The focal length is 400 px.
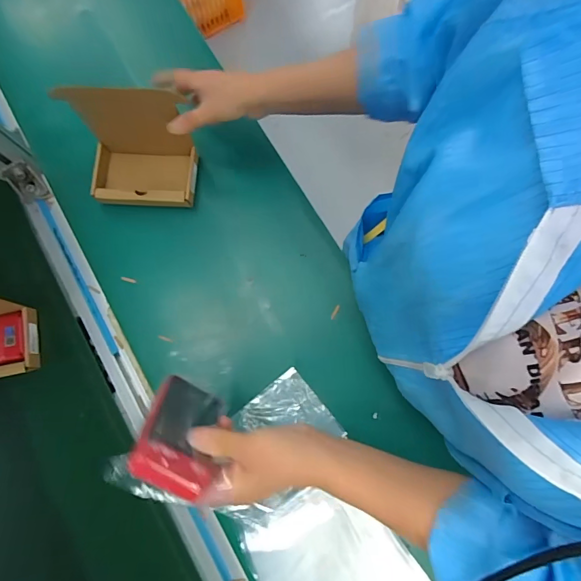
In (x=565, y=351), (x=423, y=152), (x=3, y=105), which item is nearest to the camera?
(x=565, y=351)

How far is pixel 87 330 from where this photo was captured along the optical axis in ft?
1.770

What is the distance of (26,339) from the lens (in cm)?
51.7

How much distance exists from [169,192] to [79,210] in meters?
0.141

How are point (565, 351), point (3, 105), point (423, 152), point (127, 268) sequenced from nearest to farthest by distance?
point (565, 351)
point (423, 152)
point (127, 268)
point (3, 105)

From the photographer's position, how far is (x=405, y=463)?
0.334 m

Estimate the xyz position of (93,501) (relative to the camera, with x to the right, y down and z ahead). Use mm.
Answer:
(-256, 275, 523)

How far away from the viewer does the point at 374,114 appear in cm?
41.6

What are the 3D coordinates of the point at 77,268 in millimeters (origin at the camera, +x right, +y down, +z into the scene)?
(-288, -30, 544)

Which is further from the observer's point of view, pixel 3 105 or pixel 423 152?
pixel 3 105

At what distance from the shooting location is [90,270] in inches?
21.31

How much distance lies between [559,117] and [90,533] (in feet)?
2.081

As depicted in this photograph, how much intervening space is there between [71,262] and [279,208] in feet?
0.958

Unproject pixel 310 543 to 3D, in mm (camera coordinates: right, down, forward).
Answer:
(23, 291, 463)

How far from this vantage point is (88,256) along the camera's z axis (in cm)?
54.4

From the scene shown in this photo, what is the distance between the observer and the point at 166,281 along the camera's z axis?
1.756ft

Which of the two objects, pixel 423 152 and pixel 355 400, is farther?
pixel 355 400

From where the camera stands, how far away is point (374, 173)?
35.94 inches

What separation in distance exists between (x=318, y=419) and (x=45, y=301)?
407mm

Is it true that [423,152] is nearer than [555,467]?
No

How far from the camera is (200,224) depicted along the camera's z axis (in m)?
0.554

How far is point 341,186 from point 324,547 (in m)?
0.715

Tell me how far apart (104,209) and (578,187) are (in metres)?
0.551
